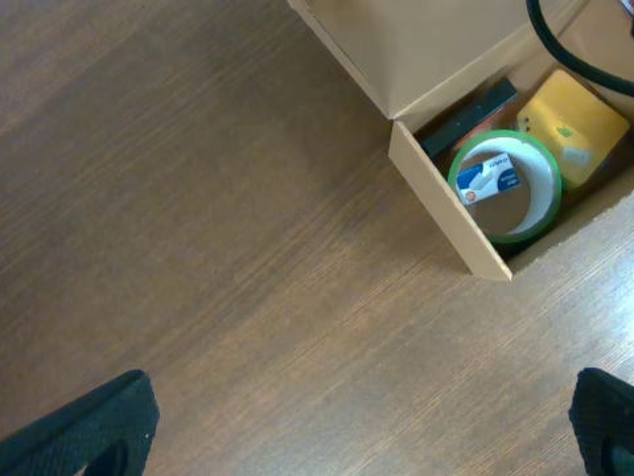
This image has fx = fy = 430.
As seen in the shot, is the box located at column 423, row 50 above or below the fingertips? above
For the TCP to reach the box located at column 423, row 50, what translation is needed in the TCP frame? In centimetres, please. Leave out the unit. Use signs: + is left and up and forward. [-3.7, 5.9, 25.2]
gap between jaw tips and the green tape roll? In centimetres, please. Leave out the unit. 29.3
